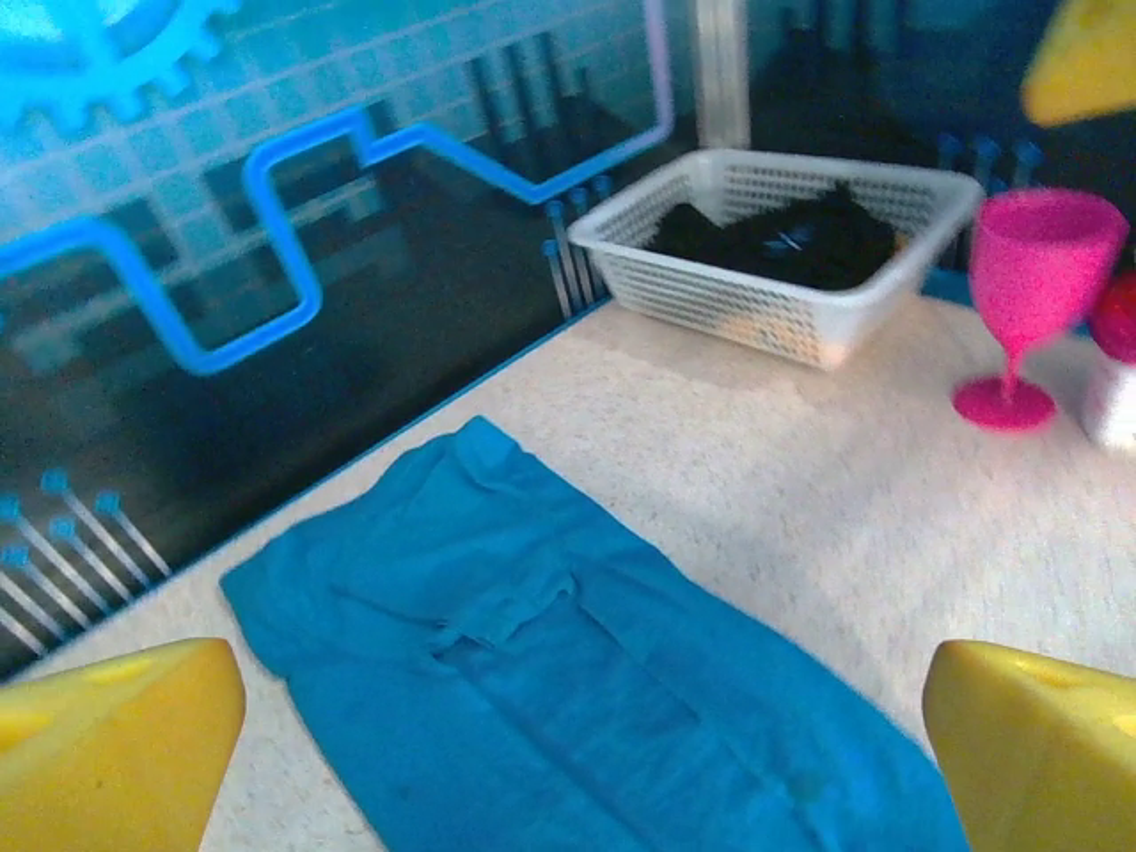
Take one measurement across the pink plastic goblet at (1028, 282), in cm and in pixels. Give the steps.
Actual size ≈ 18.2 cm
Edges: (972, 421), (1066, 191)
Apparent size = √((1066 − 972)² + (421 − 191)²) = 248 px
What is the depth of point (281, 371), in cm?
63.6
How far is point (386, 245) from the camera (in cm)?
65.8
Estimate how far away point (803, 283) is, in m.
0.641
